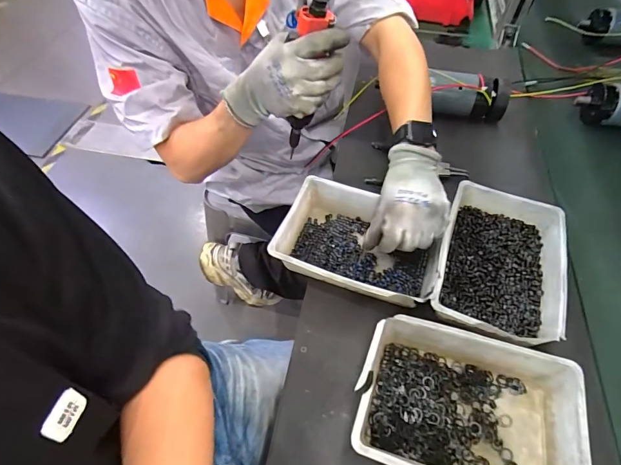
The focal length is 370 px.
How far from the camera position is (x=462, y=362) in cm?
41.6

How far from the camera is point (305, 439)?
37.5cm

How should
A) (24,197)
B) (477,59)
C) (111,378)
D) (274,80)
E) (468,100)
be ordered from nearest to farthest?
(24,197), (111,378), (274,80), (468,100), (477,59)

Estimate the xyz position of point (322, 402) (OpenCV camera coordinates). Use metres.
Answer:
(0.013, 0.184, 0.397)

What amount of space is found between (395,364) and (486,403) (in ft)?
0.338

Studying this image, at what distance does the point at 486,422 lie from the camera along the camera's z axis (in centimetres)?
37.9

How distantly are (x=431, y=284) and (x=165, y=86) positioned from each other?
45.9cm

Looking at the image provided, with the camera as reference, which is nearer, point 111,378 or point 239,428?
point 111,378

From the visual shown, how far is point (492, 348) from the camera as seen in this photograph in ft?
1.250

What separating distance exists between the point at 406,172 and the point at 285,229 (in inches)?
6.54

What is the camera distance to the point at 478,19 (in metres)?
0.930

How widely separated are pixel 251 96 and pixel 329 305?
10.92 inches

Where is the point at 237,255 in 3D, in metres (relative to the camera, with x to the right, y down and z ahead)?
(-0.185, 0.060, 0.951)

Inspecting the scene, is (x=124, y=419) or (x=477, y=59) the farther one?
(x=477, y=59)

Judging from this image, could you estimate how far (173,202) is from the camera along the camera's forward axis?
5.428ft

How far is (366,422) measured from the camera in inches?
14.93

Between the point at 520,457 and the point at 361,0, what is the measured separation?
60.6 cm

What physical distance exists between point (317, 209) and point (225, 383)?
0.288 metres

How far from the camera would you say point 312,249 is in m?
0.508

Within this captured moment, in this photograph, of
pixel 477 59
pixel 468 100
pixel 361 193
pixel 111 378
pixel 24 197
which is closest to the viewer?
pixel 24 197

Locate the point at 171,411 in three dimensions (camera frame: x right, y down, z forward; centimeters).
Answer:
(-12.0, 15.5, 32.1)

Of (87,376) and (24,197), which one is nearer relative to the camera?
(24,197)

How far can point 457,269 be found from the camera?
476 millimetres
